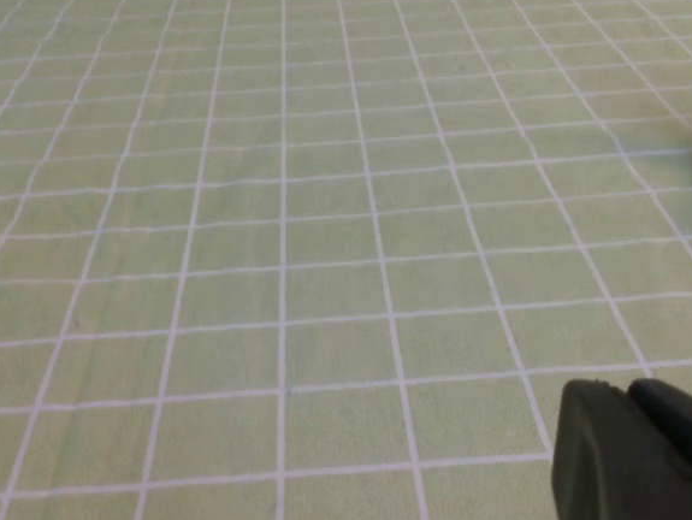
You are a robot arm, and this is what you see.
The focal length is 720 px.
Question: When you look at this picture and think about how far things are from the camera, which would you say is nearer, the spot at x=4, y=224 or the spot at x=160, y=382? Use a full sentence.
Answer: Of the spot at x=4, y=224 and the spot at x=160, y=382, the camera is closer to the spot at x=160, y=382.

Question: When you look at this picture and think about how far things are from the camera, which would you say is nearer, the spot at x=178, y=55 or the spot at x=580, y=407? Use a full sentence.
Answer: Of the spot at x=178, y=55 and the spot at x=580, y=407, the camera is closer to the spot at x=580, y=407.

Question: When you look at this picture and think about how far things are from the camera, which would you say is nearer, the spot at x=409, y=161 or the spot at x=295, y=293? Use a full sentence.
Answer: Of the spot at x=409, y=161 and the spot at x=295, y=293, the camera is closer to the spot at x=295, y=293.

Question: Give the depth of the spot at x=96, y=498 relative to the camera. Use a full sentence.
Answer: The spot at x=96, y=498 sits 0.254 m from the camera.

